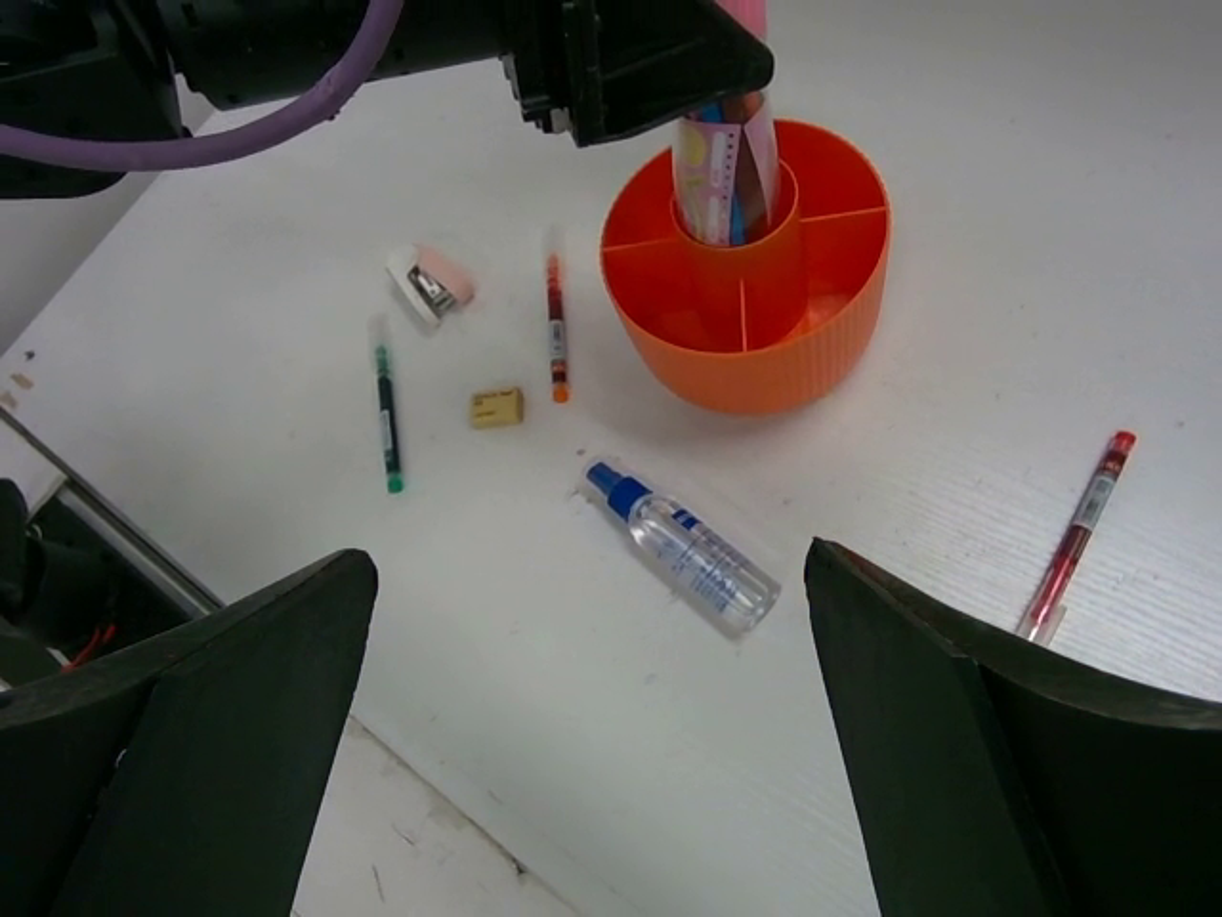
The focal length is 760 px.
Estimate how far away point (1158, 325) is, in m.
0.404
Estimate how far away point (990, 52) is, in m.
0.500
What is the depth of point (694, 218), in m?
0.354
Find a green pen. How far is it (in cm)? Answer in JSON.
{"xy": [379, 329], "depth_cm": 54.8}
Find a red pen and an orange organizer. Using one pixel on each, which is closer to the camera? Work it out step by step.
Red pen: pixel (1041, 619), depth ≈ 36.3 cm
Orange organizer: pixel (766, 325), depth ≈ 40.7 cm
Depths: 36.3 < 40.7
Closer to the camera: red pen
